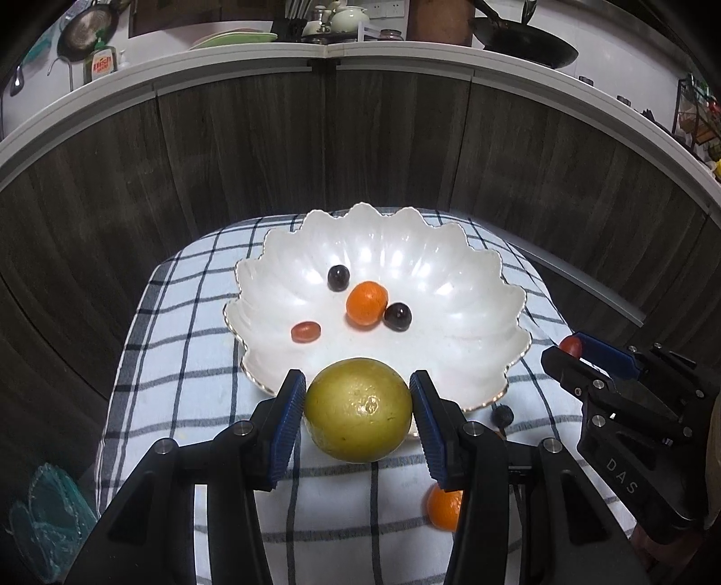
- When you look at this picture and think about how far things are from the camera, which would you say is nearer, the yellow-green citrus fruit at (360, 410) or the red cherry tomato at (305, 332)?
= yellow-green citrus fruit
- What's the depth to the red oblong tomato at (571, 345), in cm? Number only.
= 13.9
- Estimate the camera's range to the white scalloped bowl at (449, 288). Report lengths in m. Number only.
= 0.321
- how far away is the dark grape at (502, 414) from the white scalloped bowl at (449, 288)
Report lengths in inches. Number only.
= 6.4
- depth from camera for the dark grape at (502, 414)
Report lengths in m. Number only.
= 0.213
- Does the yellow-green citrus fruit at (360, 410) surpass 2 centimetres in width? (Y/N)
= Y
